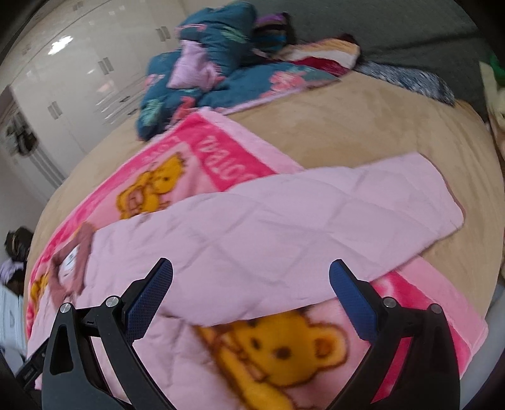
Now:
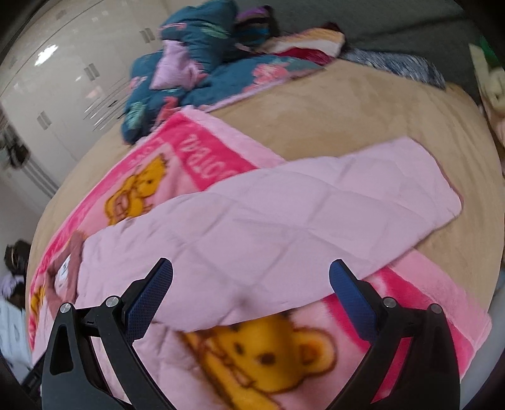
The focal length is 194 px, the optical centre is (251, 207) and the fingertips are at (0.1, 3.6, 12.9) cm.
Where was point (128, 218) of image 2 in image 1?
[144, 213]
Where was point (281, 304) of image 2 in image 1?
[300, 300]
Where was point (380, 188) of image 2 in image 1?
[391, 198]
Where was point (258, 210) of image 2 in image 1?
[281, 212]
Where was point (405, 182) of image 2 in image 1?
[413, 194]
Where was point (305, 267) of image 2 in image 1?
[323, 267]
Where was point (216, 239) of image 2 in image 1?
[241, 237]
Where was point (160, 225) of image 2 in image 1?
[180, 222]
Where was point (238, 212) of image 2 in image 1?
[261, 214]
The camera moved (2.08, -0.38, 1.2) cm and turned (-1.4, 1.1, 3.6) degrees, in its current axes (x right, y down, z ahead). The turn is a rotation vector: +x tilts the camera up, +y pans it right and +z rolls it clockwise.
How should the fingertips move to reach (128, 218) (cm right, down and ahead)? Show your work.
Match in image 1: (144, 213)
Lens distortion: too large to triangulate
Estimated depth ≈ 27.9 cm
Right of the camera ≈ -20.7 cm
Down from the camera ≈ 1.9 cm
From the fingertips = (right, down, depth) - fingertips = (-20.7, 1.9, 27.9) - (0.1, 3.6, 12.9) = (-20.8, -1.7, 15.0) cm
Between the fingers? no
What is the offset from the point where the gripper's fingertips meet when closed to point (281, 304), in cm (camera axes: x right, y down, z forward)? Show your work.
Match in image 1: (300, 300)
Lens distortion: too large to triangulate
Estimated depth ≈ 13.9 cm
Right of the camera ≈ 2.4 cm
Down from the camera ≈ 7.8 cm
From the fingertips = (right, down, depth) - fingertips = (2.4, 7.8, 13.9) - (0.1, 3.6, 12.9) = (2.3, 4.2, 1.0) cm
Between the fingers? no
